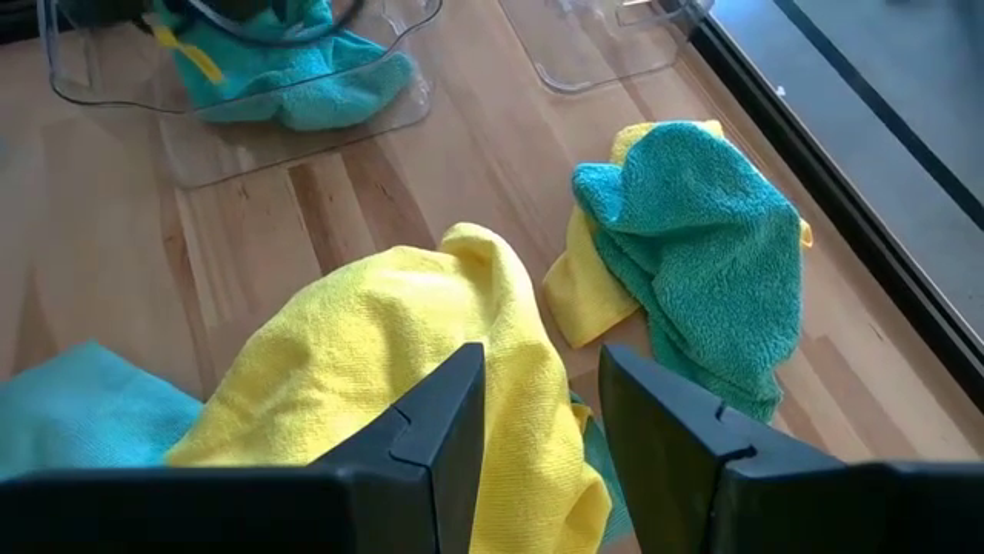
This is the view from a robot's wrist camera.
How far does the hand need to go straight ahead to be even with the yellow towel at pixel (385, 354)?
6.1 inches in the pointing direction.
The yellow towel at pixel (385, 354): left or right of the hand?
Easy: left.
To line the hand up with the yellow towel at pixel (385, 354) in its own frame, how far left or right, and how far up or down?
Go 3.1 inches left and 3.4 inches down.
